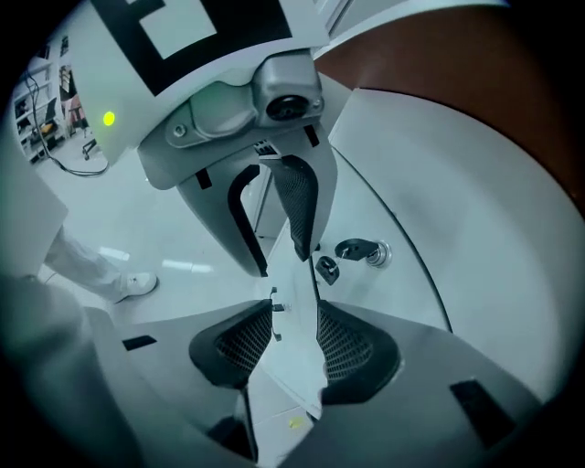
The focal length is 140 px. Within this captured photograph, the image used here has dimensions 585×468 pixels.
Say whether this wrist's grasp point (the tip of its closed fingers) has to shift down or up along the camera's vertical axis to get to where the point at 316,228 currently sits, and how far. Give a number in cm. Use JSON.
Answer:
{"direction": "up", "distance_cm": 5.7}

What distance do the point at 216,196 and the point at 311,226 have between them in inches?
3.13

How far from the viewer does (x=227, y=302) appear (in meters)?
0.512

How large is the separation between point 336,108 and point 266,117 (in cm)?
42.7

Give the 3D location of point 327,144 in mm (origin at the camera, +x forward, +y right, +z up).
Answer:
(97, 27, 70)

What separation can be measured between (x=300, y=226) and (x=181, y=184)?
0.314 ft

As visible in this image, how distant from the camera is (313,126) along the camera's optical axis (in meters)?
0.087

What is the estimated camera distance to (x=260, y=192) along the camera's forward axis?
0.574 meters

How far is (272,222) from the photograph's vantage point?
2.293ft

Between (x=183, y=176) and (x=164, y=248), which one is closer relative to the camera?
(x=183, y=176)

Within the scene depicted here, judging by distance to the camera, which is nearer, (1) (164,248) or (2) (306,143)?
(2) (306,143)

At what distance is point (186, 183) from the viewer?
6.8 centimetres

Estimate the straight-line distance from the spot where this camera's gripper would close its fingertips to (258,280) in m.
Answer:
0.488

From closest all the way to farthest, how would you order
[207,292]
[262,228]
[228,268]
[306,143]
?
[306,143] < [207,292] < [228,268] < [262,228]

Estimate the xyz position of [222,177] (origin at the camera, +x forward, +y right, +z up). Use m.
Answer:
(0.078, -0.045, 0.035)

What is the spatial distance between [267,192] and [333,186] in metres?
0.481

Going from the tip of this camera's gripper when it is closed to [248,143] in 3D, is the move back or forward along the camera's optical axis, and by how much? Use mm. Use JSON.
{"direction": "back", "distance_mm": 33}

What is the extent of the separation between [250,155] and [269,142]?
15 mm

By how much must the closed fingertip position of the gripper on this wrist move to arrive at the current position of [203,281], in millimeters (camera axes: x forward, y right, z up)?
(428, -395, -162)

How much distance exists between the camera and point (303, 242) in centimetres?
12.7

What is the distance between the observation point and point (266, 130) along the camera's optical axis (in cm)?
7.2

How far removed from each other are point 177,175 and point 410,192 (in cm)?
13.3

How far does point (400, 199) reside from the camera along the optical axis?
0.233ft

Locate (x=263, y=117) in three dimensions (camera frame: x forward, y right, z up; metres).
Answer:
(0.061, -0.016, 0.063)

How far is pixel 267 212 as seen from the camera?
0.642 meters

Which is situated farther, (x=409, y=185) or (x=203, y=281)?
(x=203, y=281)

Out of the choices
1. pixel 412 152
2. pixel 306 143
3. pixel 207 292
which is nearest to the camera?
pixel 412 152
